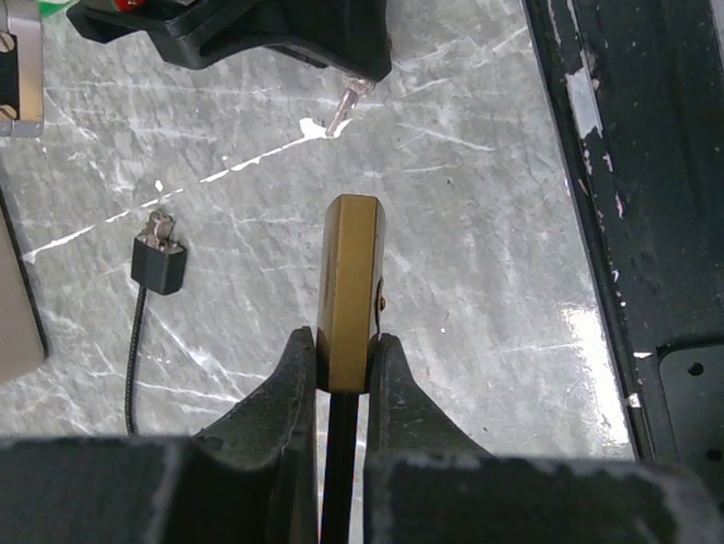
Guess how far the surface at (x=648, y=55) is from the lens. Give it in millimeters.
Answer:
232 mm.
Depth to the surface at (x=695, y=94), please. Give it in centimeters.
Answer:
23 cm.
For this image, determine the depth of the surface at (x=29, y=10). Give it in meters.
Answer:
0.16 m.
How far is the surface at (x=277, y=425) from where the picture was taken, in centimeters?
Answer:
8 cm.
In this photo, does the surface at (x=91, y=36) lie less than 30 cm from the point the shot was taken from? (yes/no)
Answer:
Yes.
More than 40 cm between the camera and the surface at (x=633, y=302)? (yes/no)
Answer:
No.
